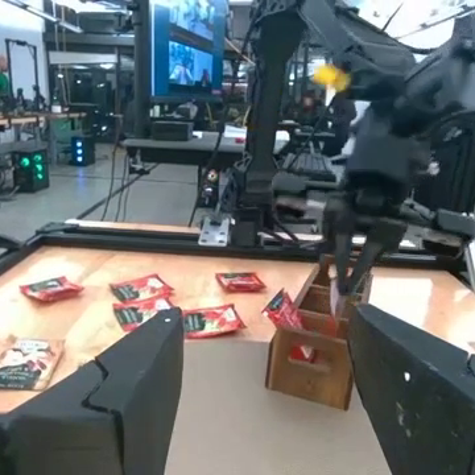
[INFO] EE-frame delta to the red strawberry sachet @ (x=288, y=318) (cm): right by 5.2; down by 15.5; forward by 26.6
